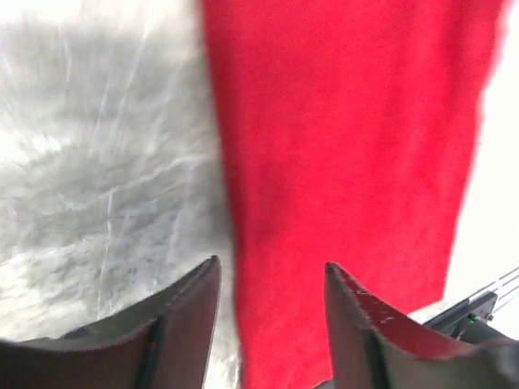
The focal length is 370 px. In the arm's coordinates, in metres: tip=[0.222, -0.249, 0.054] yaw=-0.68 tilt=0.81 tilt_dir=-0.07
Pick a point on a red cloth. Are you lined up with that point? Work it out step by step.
Red cloth: pixel (348, 98)
Spot straight below the gripper: (216, 230)
Error right in the picture ≈ 0.077 m
Error up in the picture ≈ 0.058 m
Picture right, in the arm's axes = (cos(yaw), sin(yaw)) = (cos(-0.68), sin(-0.68)) = (0.778, -0.629)
Picture up, in the arm's axes = (-sin(yaw), cos(yaw)) = (0.629, 0.778)
Move = error right × picture right + error up × picture up = 0.077 × (0.778, -0.629) + 0.058 × (0.629, 0.778) = (0.096, -0.003) m
Target = tip + move = (0.222, -0.249) + (0.096, -0.003) = (0.318, -0.252) m
Length of the move = √(0.096² + (-0.003)²) = 0.096 m
Lined up (within 0.02 m)? 0.096 ≥ 0.02, so no
